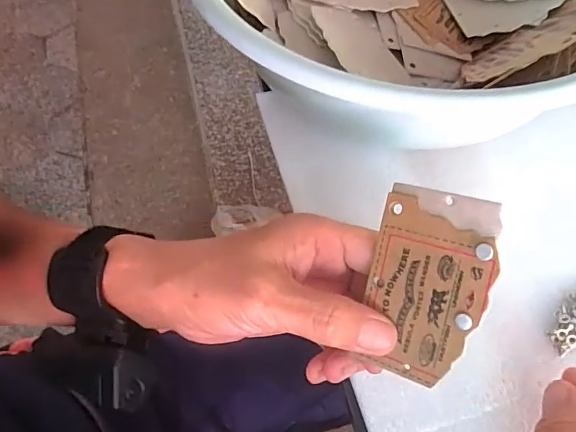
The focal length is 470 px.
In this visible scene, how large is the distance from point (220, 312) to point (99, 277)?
0.076m

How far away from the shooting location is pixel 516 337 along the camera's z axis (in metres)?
0.267

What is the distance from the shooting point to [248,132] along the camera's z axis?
1264mm

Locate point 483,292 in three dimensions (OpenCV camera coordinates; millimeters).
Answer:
(81, 32, 192)

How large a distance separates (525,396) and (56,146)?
1.238m

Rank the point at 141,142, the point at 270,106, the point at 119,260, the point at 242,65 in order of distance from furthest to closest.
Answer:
the point at 242,65 > the point at 141,142 > the point at 270,106 > the point at 119,260

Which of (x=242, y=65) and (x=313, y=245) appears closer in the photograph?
(x=313, y=245)

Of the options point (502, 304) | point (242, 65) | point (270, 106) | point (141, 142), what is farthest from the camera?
point (242, 65)

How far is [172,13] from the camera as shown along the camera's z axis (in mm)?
1485

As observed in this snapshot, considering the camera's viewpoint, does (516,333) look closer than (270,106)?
Yes

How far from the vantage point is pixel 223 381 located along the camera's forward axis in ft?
1.384

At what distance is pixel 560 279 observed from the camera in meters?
0.281

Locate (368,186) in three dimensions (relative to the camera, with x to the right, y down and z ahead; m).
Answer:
(0.056, -0.021, 0.326)

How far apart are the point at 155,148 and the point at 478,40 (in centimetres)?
101.7

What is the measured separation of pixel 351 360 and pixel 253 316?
54 millimetres

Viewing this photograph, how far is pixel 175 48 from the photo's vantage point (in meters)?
1.397

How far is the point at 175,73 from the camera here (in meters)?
1.372

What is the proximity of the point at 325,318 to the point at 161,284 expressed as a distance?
82 millimetres

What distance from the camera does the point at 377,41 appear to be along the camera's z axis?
1.026 feet

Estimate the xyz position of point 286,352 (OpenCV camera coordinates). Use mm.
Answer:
(-1, 122, 421)

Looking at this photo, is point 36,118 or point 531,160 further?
point 36,118

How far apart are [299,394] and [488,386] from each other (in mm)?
255

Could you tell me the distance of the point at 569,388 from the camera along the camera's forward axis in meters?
0.212
